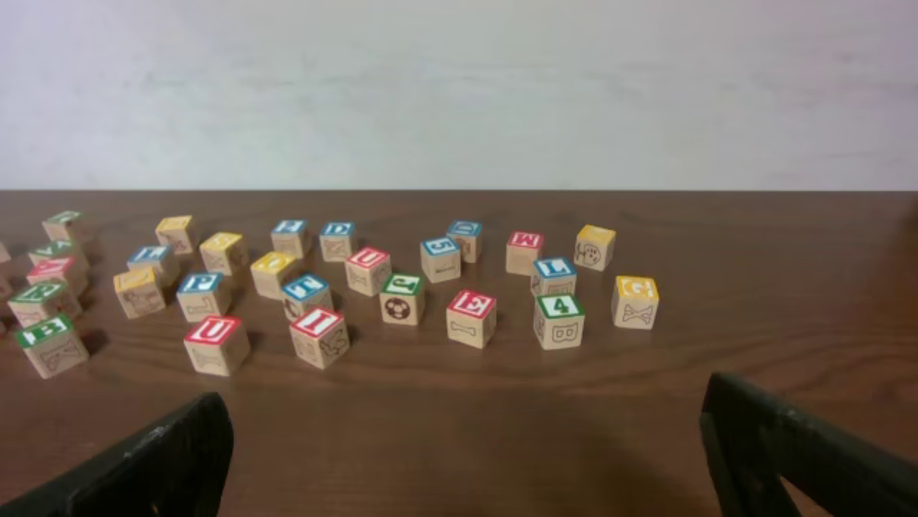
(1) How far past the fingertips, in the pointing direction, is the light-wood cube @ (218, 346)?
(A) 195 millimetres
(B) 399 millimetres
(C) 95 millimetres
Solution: A
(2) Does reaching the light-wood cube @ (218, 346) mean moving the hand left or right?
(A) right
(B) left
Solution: B
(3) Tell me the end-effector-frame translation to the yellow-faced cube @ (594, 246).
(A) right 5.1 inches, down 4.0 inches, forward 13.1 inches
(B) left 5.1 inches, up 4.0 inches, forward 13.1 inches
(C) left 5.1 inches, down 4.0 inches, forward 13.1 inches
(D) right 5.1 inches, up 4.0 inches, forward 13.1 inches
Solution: A
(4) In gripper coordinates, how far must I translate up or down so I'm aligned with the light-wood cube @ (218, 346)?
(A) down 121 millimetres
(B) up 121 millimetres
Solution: A
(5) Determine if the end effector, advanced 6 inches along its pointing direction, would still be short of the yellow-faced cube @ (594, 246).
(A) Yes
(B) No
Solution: A
